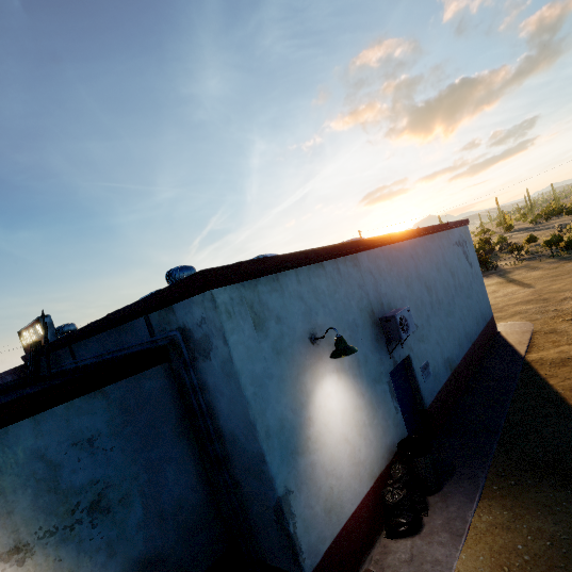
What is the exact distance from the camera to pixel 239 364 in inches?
173

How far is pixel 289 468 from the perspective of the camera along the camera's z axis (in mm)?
4569

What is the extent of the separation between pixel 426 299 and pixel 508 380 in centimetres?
354

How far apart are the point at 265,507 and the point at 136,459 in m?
1.92

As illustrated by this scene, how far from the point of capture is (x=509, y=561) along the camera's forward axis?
4.40 meters

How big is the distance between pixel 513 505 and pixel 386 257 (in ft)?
17.5

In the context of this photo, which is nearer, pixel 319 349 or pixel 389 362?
pixel 319 349

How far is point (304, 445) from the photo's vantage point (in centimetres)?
486

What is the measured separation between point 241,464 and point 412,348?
5.06 metres

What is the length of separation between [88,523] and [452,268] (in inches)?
454

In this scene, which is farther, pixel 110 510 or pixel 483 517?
pixel 483 517

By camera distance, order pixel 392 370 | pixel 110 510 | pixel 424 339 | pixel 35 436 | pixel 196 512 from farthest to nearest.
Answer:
pixel 424 339 > pixel 392 370 > pixel 196 512 > pixel 110 510 > pixel 35 436

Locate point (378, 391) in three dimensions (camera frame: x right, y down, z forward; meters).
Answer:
(1.85, 2.10, 6.57)

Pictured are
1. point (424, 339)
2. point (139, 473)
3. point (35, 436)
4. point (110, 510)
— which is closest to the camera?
point (35, 436)

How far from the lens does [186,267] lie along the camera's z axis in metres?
6.77

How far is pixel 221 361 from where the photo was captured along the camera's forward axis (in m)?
4.53

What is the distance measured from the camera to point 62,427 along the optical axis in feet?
14.1

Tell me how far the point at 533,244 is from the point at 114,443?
169 feet

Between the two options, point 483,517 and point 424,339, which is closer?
point 483,517

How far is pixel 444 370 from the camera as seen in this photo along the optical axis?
914 centimetres

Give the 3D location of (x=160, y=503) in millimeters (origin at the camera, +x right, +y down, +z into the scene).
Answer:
(-1787, 3119, 4826)

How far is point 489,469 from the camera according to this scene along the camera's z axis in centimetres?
630

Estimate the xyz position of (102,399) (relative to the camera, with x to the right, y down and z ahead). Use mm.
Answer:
(-2460, 1552, 4668)
